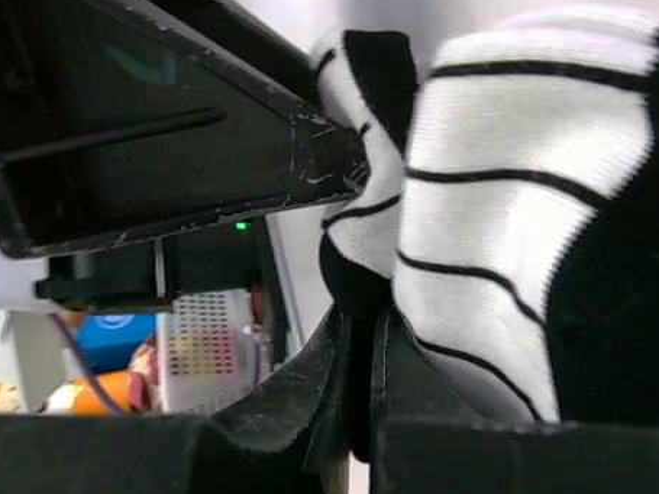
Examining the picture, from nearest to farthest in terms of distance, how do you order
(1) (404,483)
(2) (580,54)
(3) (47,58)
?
(1) (404,483)
(2) (580,54)
(3) (47,58)

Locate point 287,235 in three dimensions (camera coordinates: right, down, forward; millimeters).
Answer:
(-26, -7, 361)

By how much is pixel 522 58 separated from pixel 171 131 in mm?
87

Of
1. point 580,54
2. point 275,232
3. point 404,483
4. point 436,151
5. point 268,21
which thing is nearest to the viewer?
point 404,483

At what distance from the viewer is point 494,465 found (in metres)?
0.031

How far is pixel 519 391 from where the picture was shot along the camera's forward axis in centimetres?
9.2

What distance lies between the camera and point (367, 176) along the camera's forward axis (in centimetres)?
12.8

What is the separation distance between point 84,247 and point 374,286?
0.069 metres

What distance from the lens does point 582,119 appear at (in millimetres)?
69

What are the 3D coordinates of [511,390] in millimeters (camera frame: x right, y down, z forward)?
(31, 24, 94)

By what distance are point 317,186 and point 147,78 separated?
0.045m

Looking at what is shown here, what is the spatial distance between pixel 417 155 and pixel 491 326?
0.031 m

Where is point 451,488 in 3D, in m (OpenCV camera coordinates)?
(0.007, 0.013, 0.031)

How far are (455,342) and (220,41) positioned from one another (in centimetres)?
10.3

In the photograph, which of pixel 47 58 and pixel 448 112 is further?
pixel 47 58

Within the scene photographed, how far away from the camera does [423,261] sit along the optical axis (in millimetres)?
101

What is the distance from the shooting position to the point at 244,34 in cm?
15.4

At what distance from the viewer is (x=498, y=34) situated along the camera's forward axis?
0.075m

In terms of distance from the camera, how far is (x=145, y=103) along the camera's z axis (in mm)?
134

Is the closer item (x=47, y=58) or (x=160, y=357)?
(x=47, y=58)

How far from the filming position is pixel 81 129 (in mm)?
141

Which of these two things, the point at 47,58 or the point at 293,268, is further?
the point at 293,268

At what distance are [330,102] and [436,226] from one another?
5.9 cm
